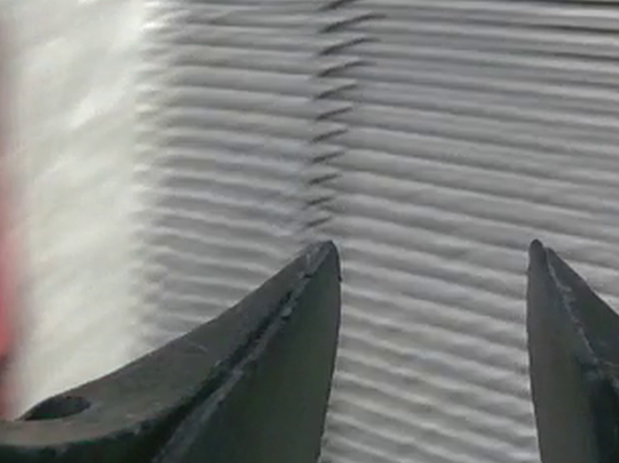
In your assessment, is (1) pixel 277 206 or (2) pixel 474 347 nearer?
(2) pixel 474 347

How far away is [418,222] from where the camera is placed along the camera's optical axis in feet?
1.02

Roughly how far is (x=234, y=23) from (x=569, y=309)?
0.919ft

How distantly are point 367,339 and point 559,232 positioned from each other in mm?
98

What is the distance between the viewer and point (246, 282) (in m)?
0.37

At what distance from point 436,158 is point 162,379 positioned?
226 mm

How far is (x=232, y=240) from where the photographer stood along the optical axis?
375 mm

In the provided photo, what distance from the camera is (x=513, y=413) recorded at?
0.977 ft

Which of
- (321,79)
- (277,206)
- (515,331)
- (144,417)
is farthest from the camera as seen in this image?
(277,206)

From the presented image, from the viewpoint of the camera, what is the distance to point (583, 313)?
104 mm

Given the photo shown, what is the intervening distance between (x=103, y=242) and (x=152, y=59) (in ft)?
0.33

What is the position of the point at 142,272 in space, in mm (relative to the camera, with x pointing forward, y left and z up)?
(416, 81, -20)

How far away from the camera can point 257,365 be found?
95 mm

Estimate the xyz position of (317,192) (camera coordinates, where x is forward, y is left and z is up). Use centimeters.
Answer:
(34.1, -0.4, 1.7)

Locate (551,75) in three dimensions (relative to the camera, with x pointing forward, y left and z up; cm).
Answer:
(26.9, -8.5, 5.5)

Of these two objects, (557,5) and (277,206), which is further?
(277,206)

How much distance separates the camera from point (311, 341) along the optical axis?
4.95 inches

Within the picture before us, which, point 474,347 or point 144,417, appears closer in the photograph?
point 144,417

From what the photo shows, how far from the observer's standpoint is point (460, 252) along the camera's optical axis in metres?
0.30

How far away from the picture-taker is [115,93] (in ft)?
1.35

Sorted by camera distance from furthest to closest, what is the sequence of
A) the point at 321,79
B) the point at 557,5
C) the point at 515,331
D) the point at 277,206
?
the point at 277,206 > the point at 321,79 > the point at 515,331 > the point at 557,5

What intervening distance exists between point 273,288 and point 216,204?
0.26 metres

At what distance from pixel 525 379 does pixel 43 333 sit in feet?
0.94
